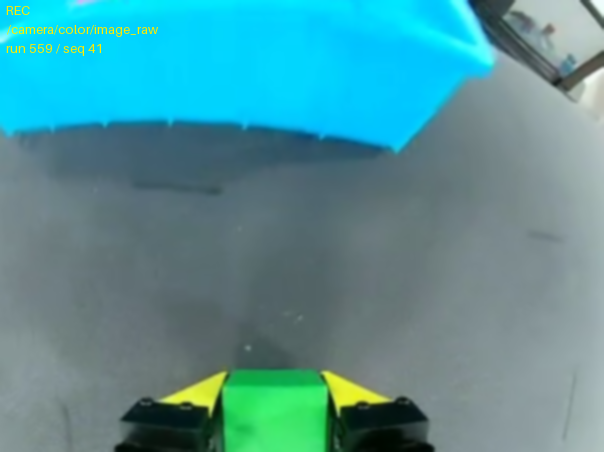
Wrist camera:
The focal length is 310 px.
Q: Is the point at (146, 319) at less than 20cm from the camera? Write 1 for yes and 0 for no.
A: 1
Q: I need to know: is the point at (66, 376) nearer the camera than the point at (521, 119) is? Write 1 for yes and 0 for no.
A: 1
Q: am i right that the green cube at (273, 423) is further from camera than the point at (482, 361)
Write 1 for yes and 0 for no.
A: 0
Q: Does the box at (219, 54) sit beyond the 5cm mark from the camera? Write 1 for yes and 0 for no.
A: 1
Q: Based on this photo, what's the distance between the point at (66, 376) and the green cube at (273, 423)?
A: approximately 8.6cm
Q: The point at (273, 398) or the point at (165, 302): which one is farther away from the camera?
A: the point at (165, 302)
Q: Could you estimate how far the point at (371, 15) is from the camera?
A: approximately 7.0cm
